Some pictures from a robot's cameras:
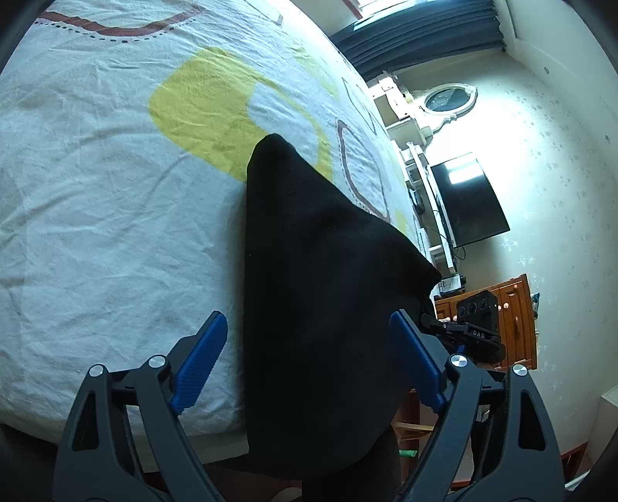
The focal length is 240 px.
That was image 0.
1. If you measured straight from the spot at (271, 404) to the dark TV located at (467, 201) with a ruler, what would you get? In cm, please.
Approx. 202.9 cm
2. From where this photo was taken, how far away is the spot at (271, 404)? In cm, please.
Approx. 12.1 cm
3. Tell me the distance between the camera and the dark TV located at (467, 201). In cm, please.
Approx. 158.9 cm
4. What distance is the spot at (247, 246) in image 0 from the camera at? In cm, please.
Approx. 15.3 cm
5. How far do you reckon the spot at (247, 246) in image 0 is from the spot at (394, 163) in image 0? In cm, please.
Approx. 94.5 cm
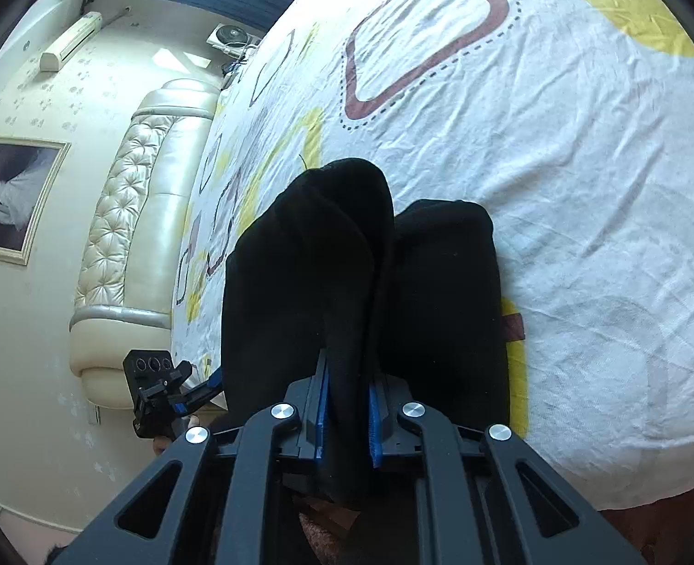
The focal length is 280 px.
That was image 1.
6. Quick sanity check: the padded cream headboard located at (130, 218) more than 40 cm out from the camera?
Yes
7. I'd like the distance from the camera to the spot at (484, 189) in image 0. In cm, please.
Approx. 151.5 cm
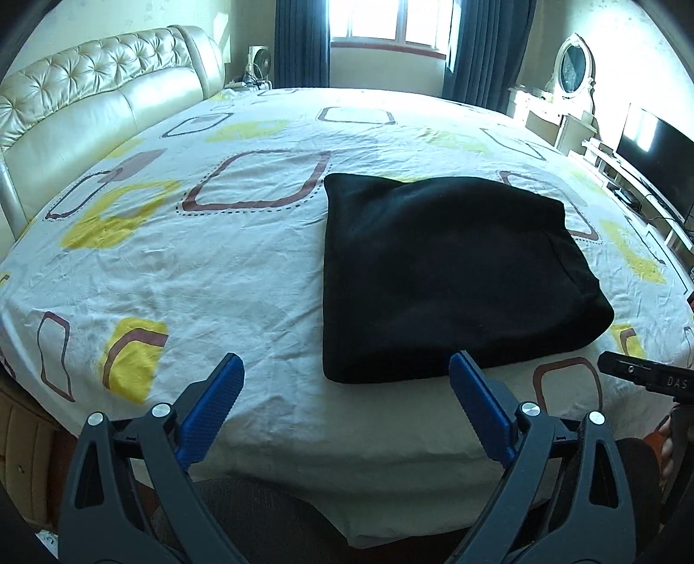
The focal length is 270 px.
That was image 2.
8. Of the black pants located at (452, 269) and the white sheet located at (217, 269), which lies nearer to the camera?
The black pants
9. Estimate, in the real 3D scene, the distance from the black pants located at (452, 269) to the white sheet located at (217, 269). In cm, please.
Approx. 21.6 cm
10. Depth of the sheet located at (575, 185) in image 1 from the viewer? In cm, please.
Approx. 9.6 cm
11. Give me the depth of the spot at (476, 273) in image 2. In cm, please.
Approx. 20.9 cm
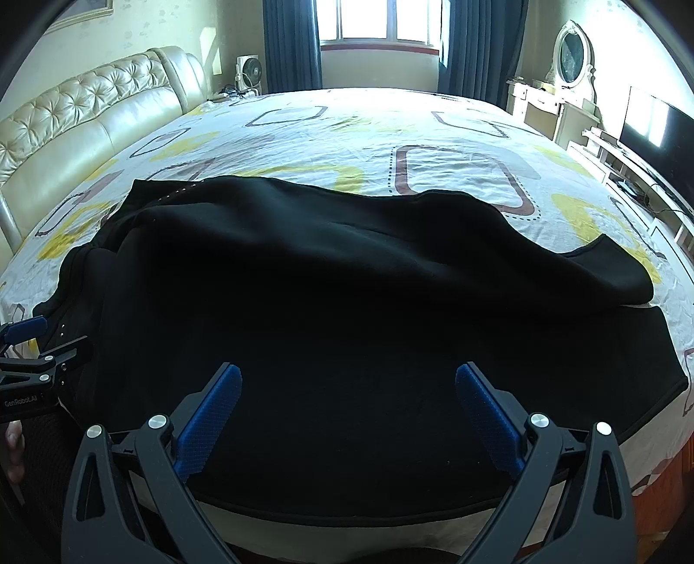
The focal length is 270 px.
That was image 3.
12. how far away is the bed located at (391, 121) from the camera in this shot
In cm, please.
Approx. 57.3 cm
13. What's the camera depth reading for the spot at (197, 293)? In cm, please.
Approx. 18.7 cm
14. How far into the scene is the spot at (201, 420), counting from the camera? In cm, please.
Approx. 7.2 cm
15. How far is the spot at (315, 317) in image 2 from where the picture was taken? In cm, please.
Approx. 20.7 cm
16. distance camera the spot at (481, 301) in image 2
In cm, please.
Approx. 19.2 cm
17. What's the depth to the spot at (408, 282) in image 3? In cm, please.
Approx. 17.4 cm
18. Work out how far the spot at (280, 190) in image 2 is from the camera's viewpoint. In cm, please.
Approx. 35.1 cm
